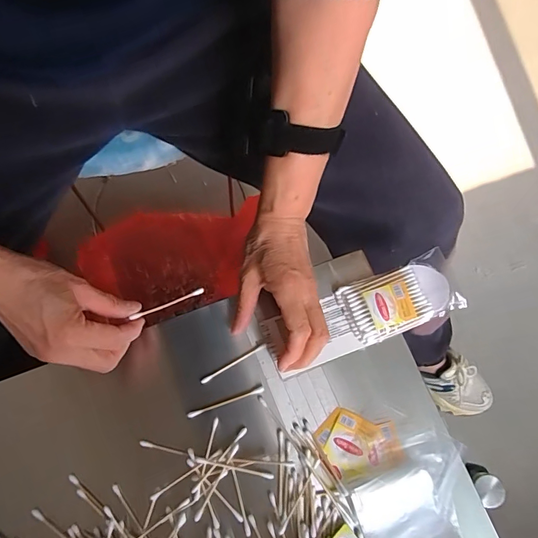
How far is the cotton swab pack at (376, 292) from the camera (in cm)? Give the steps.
Endpoints: (345, 332), (451, 288)
Physical size ≈ 11.5 cm
Size in pixels = sqrt((451 - 345)^2 + (332 - 288)^2) = 115 px
Focal length ≈ 410 px
Depth = focal length * physical size / size in pixels = 410 * 11.5 / 115 = 41.0 cm
